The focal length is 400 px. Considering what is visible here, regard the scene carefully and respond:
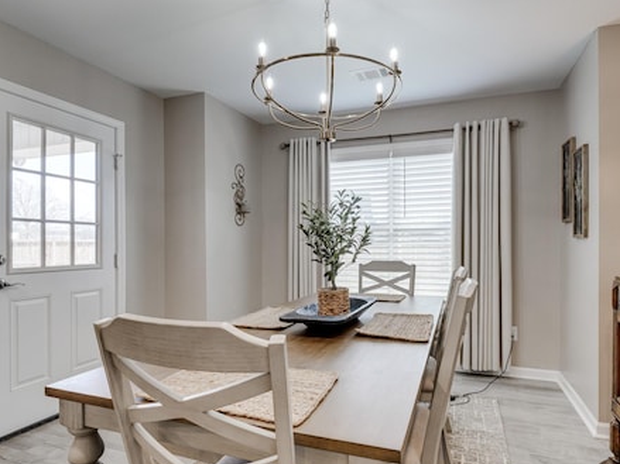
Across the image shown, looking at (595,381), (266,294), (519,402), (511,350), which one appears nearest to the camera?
(595,381)

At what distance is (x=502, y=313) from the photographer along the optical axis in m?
3.33

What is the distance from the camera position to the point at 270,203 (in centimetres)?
439

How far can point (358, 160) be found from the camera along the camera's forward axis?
405cm

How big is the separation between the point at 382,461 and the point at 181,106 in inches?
139

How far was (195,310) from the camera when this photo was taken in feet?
11.6

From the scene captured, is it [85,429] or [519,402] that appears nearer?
[85,429]

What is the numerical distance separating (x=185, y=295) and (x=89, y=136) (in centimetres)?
145

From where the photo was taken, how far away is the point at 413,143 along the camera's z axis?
12.5ft

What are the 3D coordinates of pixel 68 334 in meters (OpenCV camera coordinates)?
(-1.65, 0.71, 2.87)

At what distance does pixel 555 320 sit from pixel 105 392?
341cm

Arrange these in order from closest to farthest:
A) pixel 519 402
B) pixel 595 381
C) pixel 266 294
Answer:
pixel 595 381 → pixel 519 402 → pixel 266 294

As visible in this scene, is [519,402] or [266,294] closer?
[519,402]

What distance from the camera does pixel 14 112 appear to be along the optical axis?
259cm

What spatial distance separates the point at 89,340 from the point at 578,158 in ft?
12.2

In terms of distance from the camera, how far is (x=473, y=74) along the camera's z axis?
3065 mm

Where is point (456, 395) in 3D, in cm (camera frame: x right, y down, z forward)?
(113, 126, 297)

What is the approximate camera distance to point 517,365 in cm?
335

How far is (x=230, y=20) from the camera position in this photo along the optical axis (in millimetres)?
2435

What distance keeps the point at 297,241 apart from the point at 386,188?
106 cm

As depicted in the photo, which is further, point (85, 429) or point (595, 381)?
point (595, 381)

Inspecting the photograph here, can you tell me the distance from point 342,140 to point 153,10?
210 cm

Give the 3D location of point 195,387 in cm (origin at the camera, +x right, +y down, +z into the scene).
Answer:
(-30, 42, 109)
